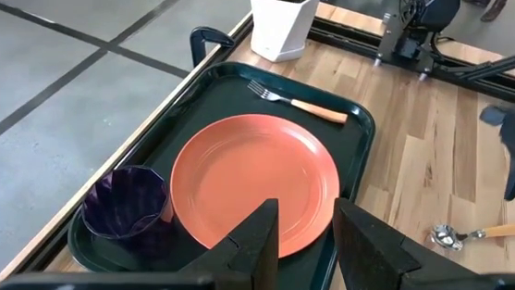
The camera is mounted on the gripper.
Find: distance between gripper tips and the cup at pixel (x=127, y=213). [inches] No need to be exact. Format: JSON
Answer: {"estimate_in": 14}
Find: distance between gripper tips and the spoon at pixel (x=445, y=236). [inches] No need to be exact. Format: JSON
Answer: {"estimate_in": 17}
